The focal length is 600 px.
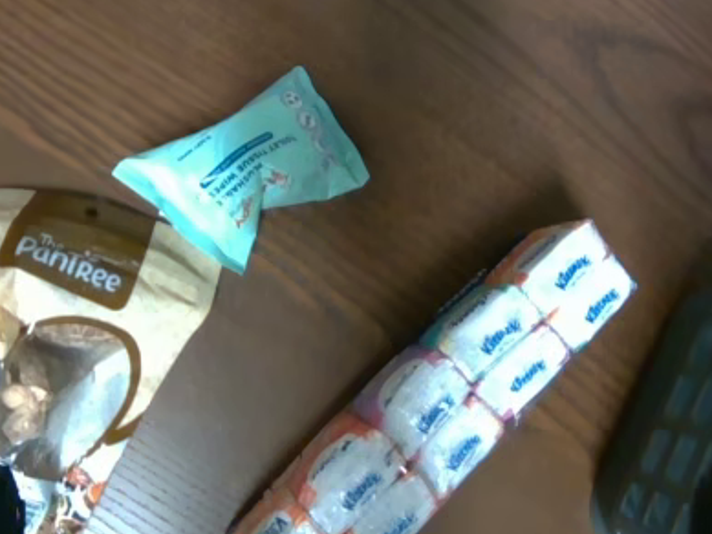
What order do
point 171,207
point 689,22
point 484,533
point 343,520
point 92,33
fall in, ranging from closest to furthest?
point 343,520, point 171,207, point 92,33, point 484,533, point 689,22

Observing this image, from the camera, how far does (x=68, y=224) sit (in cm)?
31.0

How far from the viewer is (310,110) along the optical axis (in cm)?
34.9

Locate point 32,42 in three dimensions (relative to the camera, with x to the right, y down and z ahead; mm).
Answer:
(-193, -134, 341)

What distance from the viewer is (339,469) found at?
29.8 cm

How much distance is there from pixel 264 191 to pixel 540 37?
230 mm

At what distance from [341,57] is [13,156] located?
0.209 m

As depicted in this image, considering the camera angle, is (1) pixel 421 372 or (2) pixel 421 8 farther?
(2) pixel 421 8

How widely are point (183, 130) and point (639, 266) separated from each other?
318mm

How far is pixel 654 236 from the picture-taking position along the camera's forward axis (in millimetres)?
430

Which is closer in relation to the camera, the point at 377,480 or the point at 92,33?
the point at 377,480

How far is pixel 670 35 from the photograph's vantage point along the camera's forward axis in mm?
446

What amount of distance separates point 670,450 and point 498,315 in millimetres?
133

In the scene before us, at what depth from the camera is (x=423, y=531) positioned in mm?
374

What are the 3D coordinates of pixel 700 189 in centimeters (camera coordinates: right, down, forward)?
(24.2, -5.4, 44.1)

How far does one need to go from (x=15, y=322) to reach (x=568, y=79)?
378 mm

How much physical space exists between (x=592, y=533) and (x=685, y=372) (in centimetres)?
12.3

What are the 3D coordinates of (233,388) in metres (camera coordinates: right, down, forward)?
(-0.075, 0.074, 0.353)

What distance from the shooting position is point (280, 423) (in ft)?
1.176

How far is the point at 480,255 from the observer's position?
1.305ft

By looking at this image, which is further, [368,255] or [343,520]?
[368,255]

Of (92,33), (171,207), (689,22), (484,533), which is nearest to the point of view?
(171,207)

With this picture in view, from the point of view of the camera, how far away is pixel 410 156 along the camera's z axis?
392mm
